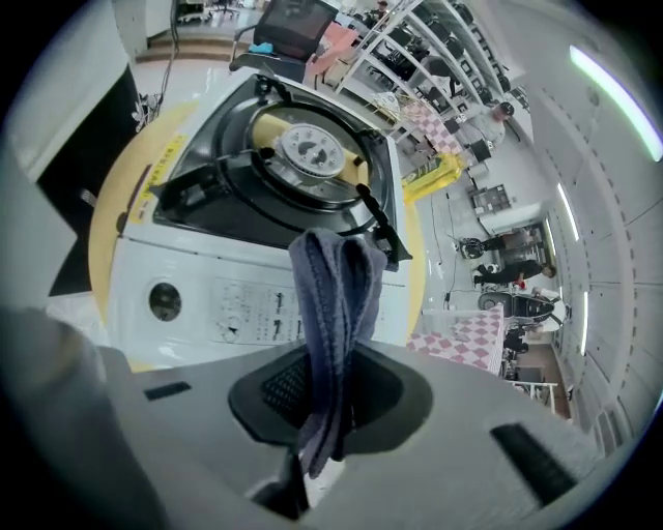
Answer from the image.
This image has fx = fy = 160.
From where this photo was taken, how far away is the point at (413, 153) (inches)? 85.5
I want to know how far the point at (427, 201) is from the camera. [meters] 2.036
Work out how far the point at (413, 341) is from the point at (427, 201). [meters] 2.014
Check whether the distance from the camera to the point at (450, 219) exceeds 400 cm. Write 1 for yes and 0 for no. 0
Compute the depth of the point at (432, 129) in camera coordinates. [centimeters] 117.9
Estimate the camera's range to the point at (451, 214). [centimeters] 253.1
